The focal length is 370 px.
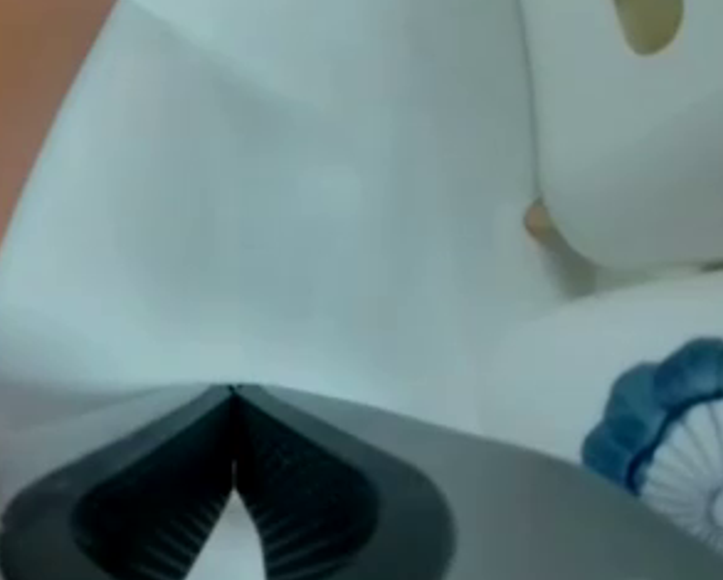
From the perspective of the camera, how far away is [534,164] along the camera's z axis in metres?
0.146

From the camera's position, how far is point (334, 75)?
0.390 ft

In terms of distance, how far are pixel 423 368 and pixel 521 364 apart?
41mm

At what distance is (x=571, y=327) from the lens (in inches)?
6.03

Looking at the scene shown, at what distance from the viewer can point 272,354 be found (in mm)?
116

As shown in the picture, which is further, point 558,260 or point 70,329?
point 558,260

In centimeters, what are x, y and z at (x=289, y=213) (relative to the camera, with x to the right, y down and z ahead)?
(-2.2, -2.4, 11.6)

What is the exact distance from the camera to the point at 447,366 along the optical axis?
0.444ft

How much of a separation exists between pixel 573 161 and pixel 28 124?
0.171 metres

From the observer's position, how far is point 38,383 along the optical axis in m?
0.092

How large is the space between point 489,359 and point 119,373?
125mm

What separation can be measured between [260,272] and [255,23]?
0.298 ft

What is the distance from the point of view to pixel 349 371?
124 mm

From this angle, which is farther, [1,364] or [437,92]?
[437,92]

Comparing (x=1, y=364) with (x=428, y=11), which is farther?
(x=428, y=11)

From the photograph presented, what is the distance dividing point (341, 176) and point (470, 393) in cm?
8.8

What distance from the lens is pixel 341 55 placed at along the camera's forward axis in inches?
4.71

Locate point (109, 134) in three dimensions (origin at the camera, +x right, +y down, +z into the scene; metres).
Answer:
(-0.080, -0.050, 0.095)

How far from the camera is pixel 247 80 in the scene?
10.9 centimetres

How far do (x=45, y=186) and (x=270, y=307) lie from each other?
8.6 cm

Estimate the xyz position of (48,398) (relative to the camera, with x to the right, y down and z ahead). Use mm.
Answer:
(-96, 41, 93)
